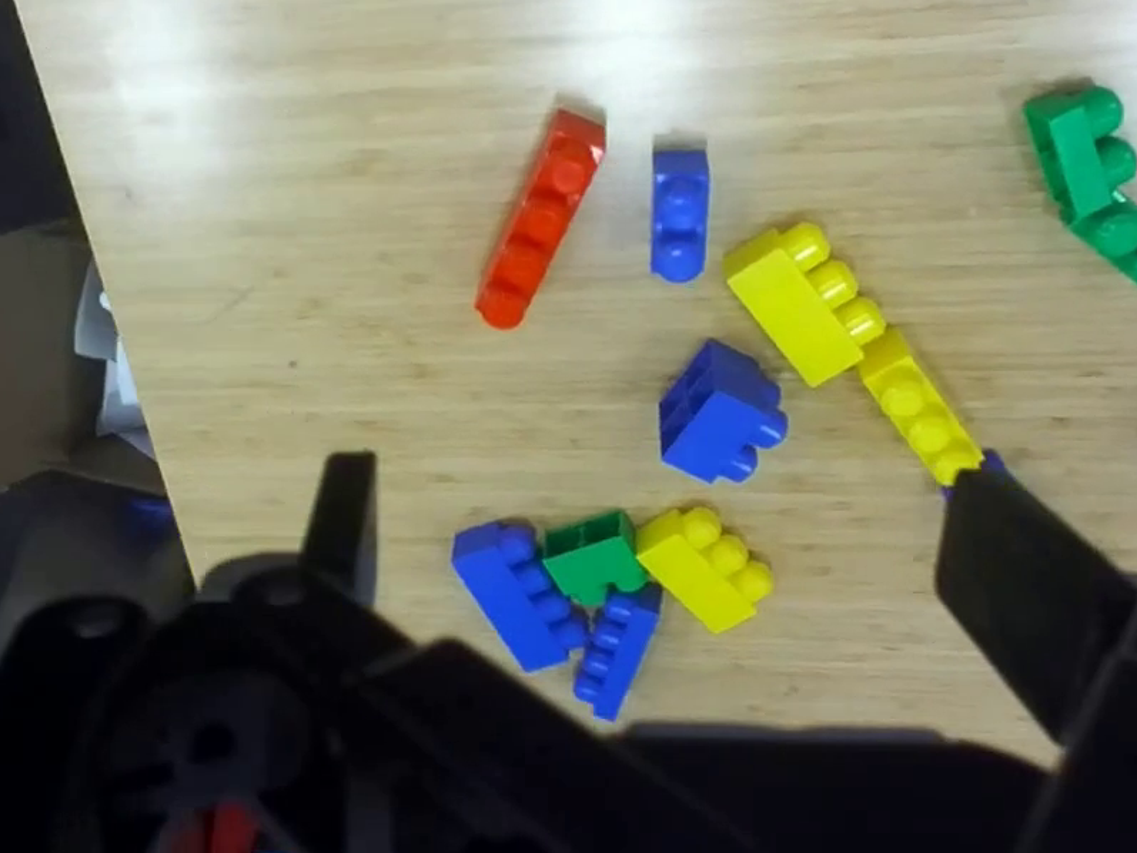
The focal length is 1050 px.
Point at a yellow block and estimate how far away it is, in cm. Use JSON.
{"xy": [698, 562], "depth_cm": 76.0}
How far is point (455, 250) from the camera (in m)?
0.681
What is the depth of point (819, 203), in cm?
62.8
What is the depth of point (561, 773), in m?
0.082
